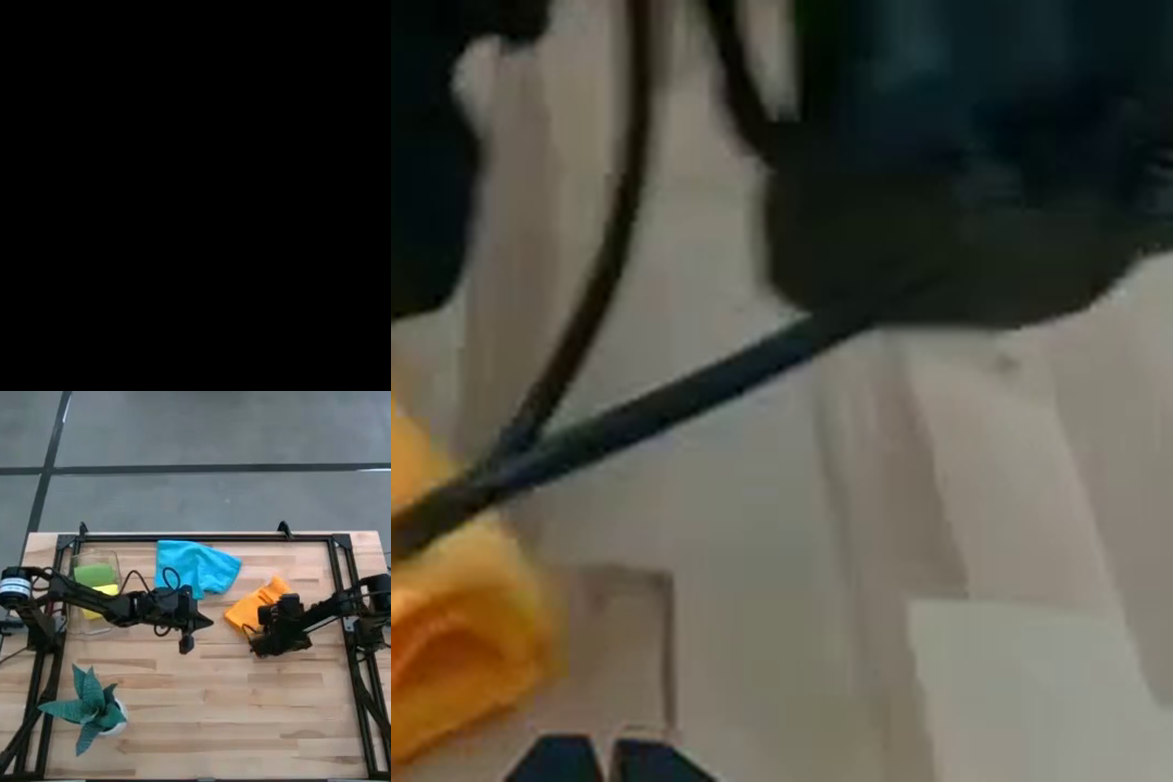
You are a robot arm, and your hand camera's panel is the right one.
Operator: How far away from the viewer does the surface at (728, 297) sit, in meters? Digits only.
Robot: 0.342
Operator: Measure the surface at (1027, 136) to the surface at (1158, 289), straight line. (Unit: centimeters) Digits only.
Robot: 19.4
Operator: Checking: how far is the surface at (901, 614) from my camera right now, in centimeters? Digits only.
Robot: 27.6
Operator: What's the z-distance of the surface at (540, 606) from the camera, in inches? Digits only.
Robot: 9.2
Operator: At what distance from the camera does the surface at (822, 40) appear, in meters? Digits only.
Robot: 0.219
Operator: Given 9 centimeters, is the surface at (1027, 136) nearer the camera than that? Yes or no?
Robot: no
